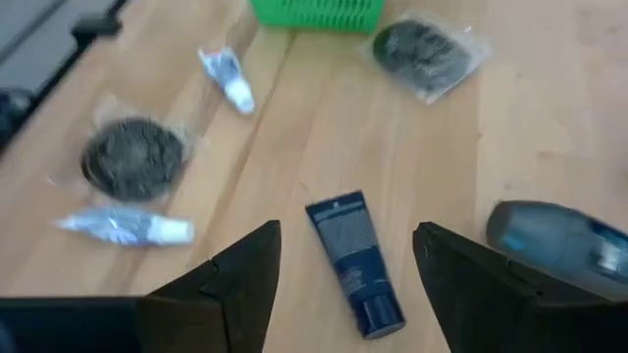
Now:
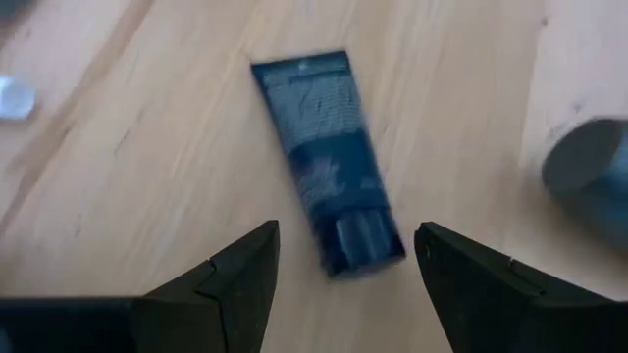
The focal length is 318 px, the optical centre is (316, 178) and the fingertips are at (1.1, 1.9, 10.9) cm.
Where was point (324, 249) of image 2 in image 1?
[358, 319]
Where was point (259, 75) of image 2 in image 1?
[311, 214]
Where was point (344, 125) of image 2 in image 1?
[364, 243]
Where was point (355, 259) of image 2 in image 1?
[376, 325]
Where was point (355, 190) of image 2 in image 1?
[373, 284]
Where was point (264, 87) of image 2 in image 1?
[315, 222]
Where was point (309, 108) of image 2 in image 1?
[343, 234]
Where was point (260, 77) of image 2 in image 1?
[312, 215]
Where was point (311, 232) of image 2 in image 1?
[352, 308]
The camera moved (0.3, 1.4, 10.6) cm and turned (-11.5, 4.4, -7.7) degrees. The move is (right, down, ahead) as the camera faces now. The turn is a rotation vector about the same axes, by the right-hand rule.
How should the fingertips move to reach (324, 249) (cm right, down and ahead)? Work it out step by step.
Same point in image 1: (358, 319)
Lens distortion: small
With the camera's turn undone = (358, 319) rotated by (11.5, -4.4, 7.7) degrees = (318, 250)
Disparity in x = 318 − 324 = -6 px, too small to triangulate
Depth ≈ 10.3 cm
Right of the camera = (x − centre x) × depth ÷ focal length = (324 − 316) × 10.3 ÷ 318 = 0.3 cm
Down from the camera = (y − centre y) × depth ÷ focal length = (249 − 178) × 10.3 ÷ 318 = 2.3 cm
Offset = (right, down, depth) − fingertips = (0.3, 2.3, 10.3) − (1.1, 1.9, 10.9) = (-0.8, 0.4, -0.6) cm
Between the fingers? yes
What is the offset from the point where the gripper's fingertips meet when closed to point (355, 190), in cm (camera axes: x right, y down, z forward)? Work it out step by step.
Same point in image 1: (373, 284)
Lens distortion: too large to triangulate
Depth ≈ 10.7 cm
Right of the camera = (x − centre x) × depth ÷ focal length = (355 − 316) × 10.7 ÷ 318 = 1.3 cm
Down from the camera = (y − centre y) × depth ÷ focal length = (190 − 178) × 10.7 ÷ 318 = 0.4 cm
Offset = (right, down, depth) − fingertips = (1.3, 0.4, 10.7) − (1.1, 1.9, 10.9) = (0.2, -1.5, -0.2) cm
Between the fingers? maybe
